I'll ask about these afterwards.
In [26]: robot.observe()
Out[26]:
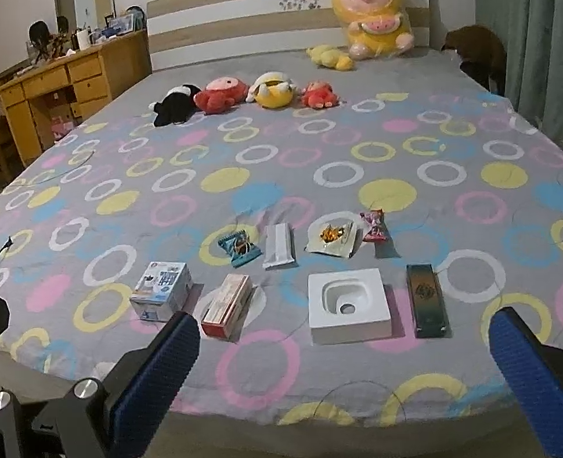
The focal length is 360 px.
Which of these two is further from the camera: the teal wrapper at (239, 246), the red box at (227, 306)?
teal wrapper
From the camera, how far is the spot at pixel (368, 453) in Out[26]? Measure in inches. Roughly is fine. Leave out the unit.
16
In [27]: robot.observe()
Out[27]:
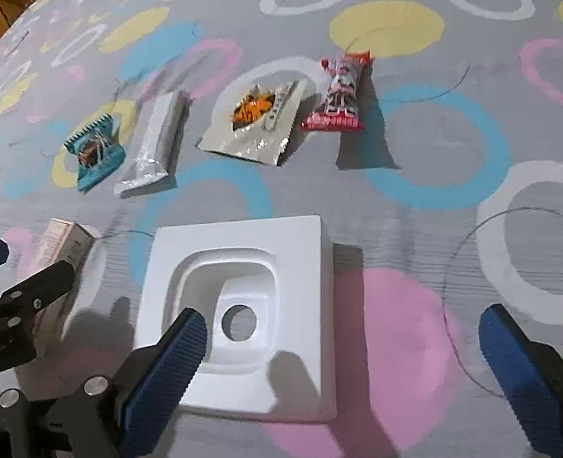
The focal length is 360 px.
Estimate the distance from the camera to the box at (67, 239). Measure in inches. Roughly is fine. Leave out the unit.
9
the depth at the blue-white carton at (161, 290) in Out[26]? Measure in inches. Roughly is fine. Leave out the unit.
19
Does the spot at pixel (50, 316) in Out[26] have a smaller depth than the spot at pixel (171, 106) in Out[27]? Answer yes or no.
no
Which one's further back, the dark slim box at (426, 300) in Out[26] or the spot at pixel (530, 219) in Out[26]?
spot at pixel (530, 219) in Out[26]
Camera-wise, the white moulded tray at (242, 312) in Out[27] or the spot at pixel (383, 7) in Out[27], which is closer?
white moulded tray at (242, 312) in Out[27]
